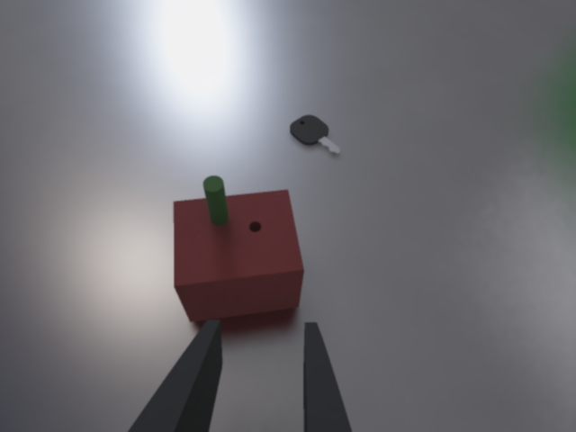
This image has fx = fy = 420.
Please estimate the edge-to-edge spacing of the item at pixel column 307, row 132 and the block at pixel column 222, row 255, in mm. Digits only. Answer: 77
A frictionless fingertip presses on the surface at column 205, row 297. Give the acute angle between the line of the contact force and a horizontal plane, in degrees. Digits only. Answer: 0
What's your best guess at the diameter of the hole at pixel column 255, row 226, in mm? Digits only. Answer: 6
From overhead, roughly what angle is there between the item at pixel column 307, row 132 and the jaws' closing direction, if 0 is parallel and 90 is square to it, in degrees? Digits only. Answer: 47
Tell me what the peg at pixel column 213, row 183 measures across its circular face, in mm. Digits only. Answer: 10
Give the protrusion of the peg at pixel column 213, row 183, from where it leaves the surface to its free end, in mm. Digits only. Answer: 29
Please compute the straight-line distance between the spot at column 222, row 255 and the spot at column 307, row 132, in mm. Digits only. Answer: 144
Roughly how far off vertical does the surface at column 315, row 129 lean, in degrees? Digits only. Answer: 90
